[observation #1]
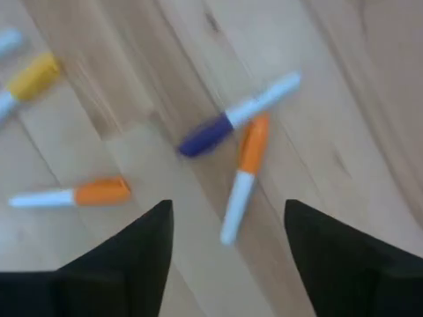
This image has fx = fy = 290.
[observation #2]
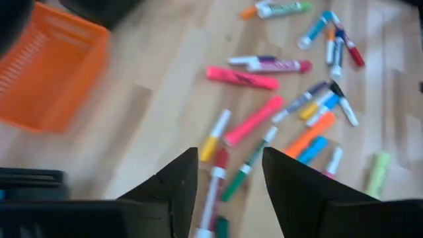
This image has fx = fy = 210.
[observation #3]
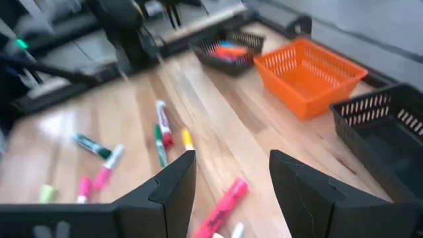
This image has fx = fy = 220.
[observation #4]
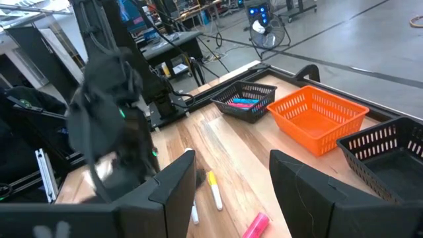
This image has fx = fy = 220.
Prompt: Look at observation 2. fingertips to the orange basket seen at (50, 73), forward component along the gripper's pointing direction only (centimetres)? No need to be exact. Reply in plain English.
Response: The fingertips would draw level with the orange basket seen at (50, 73) after a forward move of 21 cm.

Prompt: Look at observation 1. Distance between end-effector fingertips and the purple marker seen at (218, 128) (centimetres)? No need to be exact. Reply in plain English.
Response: The separation between the fingertips and the purple marker seen at (218, 128) measures 8 cm.

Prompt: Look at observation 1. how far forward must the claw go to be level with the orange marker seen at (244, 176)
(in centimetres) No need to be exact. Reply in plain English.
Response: The axial distance from the jaws to the orange marker seen at (244, 176) is 7 cm.

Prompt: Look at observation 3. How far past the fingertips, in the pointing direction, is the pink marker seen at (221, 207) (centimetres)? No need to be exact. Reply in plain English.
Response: The forward offset of the pink marker seen at (221, 207) from the gripper's fingertips along the gripper's axis is 12 cm.

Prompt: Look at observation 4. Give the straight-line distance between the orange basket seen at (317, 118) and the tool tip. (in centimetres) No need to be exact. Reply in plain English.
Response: The straight-line distance between the gripper tips and the orange basket seen at (317, 118) is 40 cm.

